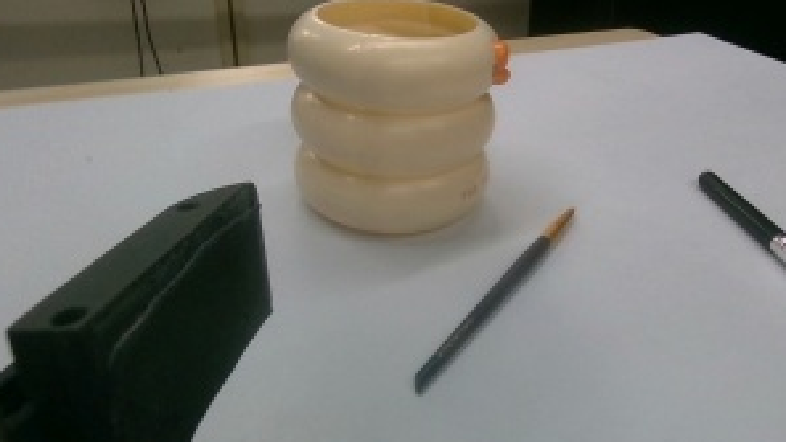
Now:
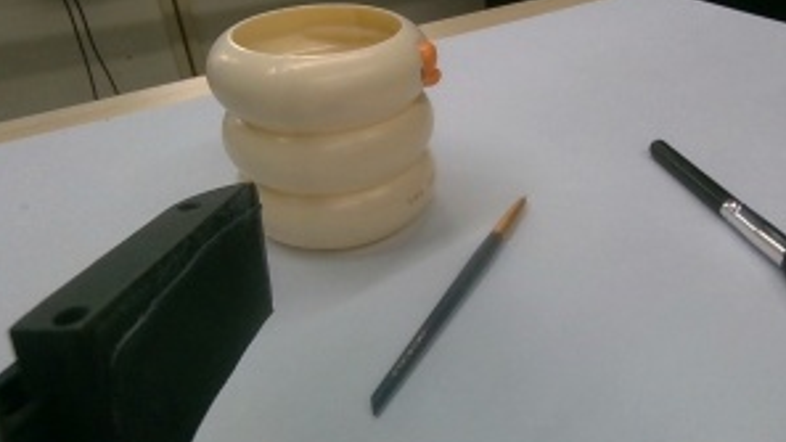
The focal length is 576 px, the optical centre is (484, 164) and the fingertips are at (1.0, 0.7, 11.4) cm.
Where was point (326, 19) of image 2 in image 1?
[401, 13]
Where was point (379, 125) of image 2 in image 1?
[445, 115]
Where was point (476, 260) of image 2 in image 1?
[524, 260]
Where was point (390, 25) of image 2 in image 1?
[463, 24]
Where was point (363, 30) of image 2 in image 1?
[435, 27]
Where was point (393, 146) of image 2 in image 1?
[454, 139]
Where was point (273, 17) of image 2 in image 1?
[353, 3]
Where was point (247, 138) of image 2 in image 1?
[315, 113]
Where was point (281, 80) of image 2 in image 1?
[362, 57]
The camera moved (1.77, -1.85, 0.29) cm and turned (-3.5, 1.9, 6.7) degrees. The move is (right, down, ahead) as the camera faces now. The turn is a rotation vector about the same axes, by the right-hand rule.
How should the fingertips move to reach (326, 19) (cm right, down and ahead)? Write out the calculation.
Same point in image 1: (401, 13)
Lens distortion: small
With the camera's turn undone = (401, 13) rotated by (3.5, -1.9, -6.7) degrees = (360, -14)
Shift in x = 360 - 326 = 34 px
Pixels from centre = 360 - 484 = -124 px
Depth = (focal length * move right - pixels from centre * move ahead) / shift = (576 * 1.77 - (-124) * 0.29) / 34 = (1019.52 - (-35.96)) / 34 = 1055.48 / 34 = 31.0 cm
Right of the camera = (x - centre x) * depth / focal length = (326 - 484) * 31.0 / 576 = -8.5 cm
Down from the camera = (y - centre y) * depth / focal length = (19 - 164) * 31.0 / 576 = -7.8 cm
Offset = (right, down, depth) - fingertips = (-8.5, -7.8, 31.0) - (1.0, 0.7, 11.4) = (-9.5, -8.5, 19.6) cm
If I closed now, would that point be between the fingertips? no
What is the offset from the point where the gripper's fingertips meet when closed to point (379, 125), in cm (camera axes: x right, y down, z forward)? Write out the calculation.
Same point in image 1: (445, 115)
Lens distortion: small
With the camera's turn undone = (445, 115) rotated by (3.5, -1.9, -6.7) degrees = (418, 85)
Shift in y = 85 - 125 = -40 px
Pixels from centre = 85 - 164 = -79 px
Depth = (focal length * move down - pixels from centre * move ahead) / shift = (576 * (-1.85) - (-79) * 0.29) / (-40) = (-1065.6 - (-22.91)) / (-40) = -1042.69 / (-40) = 26.1 cm
Right of the camera = (x - centre x) * depth / focal length = (379 - 484) * 26.1 / 576 = -4.8 cm
Down from the camera = (y - centre y) * depth / focal length = (125 - 164) * 26.1 / 576 = -1.8 cm
Offset = (right, down, depth) - fingertips = (-4.8, -1.8, 26.1) - (1.0, 0.7, 11.4) = (-5.8, -2.5, 14.7) cm
If I closed now, would that point be between the fingertips? no
